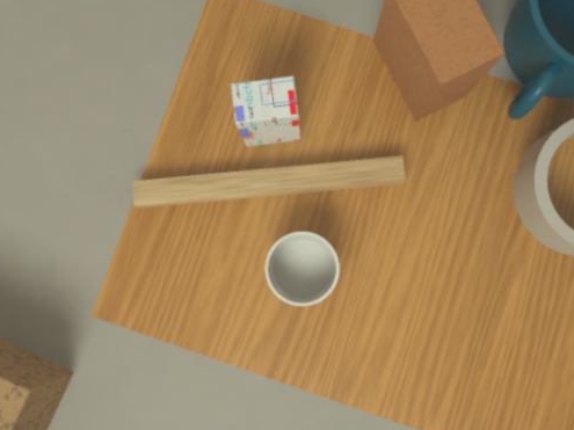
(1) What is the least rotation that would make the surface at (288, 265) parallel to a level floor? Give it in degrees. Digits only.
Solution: 0
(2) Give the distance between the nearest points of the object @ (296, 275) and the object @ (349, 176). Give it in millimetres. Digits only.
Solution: 31
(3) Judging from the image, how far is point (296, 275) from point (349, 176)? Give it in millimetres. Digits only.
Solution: 78
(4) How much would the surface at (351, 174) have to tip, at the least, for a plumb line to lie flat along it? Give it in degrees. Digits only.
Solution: 90
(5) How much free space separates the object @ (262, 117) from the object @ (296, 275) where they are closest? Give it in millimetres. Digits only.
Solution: 68
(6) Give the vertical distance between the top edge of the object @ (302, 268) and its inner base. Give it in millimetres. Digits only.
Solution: 35
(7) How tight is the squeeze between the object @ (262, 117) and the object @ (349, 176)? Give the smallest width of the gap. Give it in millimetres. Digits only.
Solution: 19
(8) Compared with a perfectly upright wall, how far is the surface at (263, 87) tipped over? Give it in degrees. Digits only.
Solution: 89
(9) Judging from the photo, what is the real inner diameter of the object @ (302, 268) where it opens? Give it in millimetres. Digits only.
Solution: 44
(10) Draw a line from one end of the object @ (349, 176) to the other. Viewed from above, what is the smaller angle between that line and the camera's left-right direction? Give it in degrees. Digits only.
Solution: 5
